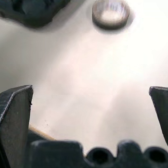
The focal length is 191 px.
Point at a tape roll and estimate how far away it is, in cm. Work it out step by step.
Pixel: (110, 12)
Edges: (92, 13), (129, 13)
Size in the image = 129 - 92 = 37 px
Real size ≈ 4.9 cm
Distance from the camera = focal length · real size / size in the image = 191 · 4.9 / 37 = 25.3 cm
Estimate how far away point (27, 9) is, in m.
0.251
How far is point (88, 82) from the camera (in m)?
0.224
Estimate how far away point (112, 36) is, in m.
0.249
